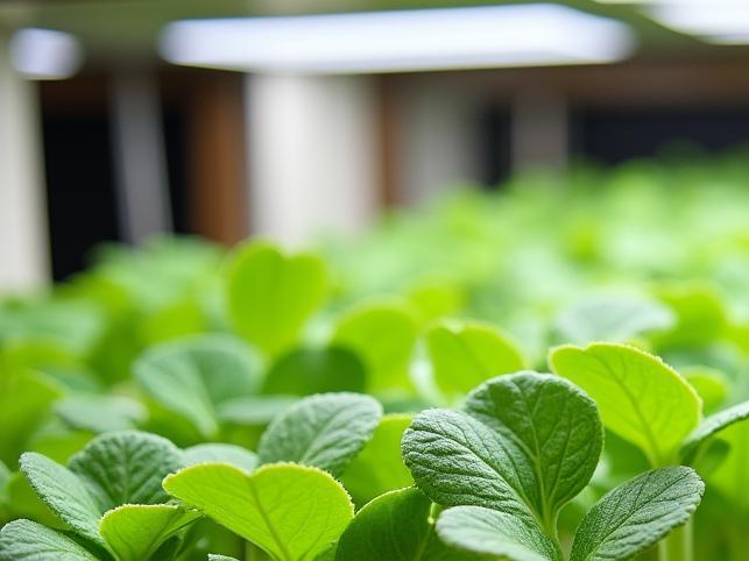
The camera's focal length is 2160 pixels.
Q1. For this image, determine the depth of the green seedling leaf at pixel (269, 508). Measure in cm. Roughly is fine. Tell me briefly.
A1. The green seedling leaf at pixel (269, 508) sits about 30 centimetres away.

